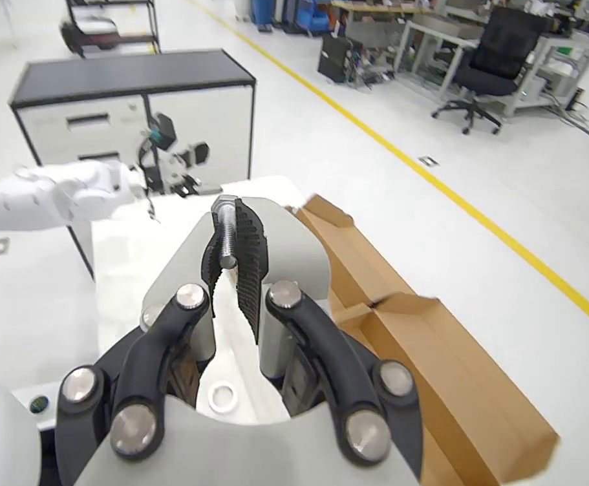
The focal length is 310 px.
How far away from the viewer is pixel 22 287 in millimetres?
1302

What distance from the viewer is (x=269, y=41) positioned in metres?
4.51

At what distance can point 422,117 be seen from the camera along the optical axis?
3.29m

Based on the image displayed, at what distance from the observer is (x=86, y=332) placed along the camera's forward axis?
1.22 metres

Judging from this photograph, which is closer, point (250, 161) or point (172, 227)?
point (172, 227)

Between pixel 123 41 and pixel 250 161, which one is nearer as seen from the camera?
pixel 250 161

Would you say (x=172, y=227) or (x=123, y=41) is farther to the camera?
(x=123, y=41)

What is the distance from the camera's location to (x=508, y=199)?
2417 millimetres

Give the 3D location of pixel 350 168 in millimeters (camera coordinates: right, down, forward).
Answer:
(413, -574, 2431)

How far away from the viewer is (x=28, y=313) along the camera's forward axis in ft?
4.03

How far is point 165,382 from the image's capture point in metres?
0.07

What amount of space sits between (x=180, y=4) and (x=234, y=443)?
601.3cm

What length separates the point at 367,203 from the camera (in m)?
2.16

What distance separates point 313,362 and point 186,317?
0.03 metres

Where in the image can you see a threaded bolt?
(227, 243)

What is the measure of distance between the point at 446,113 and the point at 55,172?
383.4 cm

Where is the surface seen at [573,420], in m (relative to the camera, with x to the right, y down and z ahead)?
(1.152, 0.736, 1.353)

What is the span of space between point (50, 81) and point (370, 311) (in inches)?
42.23
